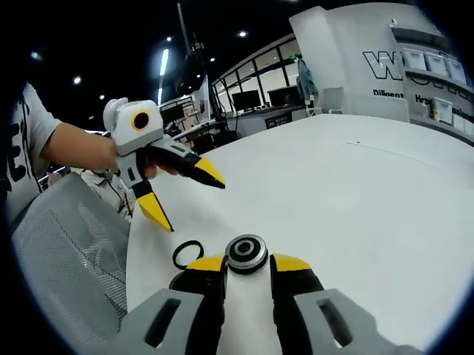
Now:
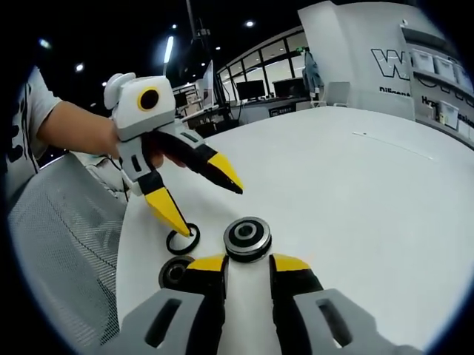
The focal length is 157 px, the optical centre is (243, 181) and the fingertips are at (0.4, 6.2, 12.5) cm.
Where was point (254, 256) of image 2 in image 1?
[252, 270]
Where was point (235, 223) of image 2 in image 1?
[234, 240]
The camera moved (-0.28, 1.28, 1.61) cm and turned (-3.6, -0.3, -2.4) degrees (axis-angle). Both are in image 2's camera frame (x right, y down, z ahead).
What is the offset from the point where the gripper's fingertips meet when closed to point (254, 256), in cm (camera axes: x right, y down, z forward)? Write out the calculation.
In image 1: (252, 270)
Lens distortion: too large to triangulate
Depth ~ 12.0 cm
Right of the camera ~ 0.9 cm
Down from the camera ~ 6.3 cm
From the fingertips = (right, down, depth) - fingertips = (0.9, 6.3, 12.0) - (0.4, 6.2, 12.5) = (0.5, 0.1, -0.5) cm
Between the fingers? yes
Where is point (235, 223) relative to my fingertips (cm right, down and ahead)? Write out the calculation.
In image 1: (234, 240)
Lens distortion: small
Without the rotation = (234, 240) rotated by (3.6, 0.3, 2.4) degrees = (233, 229)
Shift in y = 229 - 223 = 6 px, too small to triangulate
Depth ~ 14.5 cm
Right of the camera = (x - centre x) * depth / focal length = (235 - 243) * 14.5 / 157 = -0.7 cm
Down from the camera = (y - centre y) * depth / focal length = (223 - 181) * 14.5 / 157 = 3.9 cm
From the fingertips = (right, down, depth) - fingertips = (-0.7, 3.9, 14.5) - (0.4, 6.2, 12.5) = (-1.1, -2.3, 2.0) cm
Between the fingers? no
